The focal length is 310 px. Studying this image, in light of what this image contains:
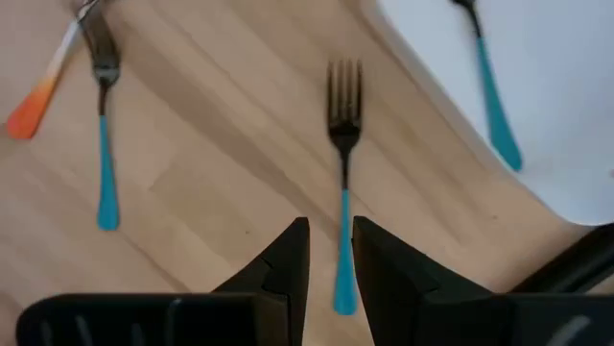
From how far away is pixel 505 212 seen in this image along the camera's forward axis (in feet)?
0.769

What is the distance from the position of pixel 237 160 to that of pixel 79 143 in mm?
133

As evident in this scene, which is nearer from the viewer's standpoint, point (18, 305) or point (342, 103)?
point (342, 103)

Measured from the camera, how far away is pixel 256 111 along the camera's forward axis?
0.769 ft

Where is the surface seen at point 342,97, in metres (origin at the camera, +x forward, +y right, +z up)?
(0.226, 0.028, 0.056)

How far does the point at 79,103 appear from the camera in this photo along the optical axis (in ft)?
0.805

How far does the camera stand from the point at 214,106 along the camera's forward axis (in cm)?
23.6

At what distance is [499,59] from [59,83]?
1.072 ft

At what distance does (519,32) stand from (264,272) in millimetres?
233

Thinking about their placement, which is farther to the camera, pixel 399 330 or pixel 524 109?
pixel 524 109

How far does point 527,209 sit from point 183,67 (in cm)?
27.9

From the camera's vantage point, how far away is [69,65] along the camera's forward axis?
9.43 inches

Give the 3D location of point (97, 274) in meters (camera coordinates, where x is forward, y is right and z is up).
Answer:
(0.278, -0.187, -0.090)

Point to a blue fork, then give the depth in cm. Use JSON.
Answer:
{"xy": [345, 211], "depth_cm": 24.1}

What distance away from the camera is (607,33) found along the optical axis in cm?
19.8

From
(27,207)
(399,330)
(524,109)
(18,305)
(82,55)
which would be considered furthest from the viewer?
(18,305)

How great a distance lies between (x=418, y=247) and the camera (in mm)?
246

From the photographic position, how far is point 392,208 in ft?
0.791
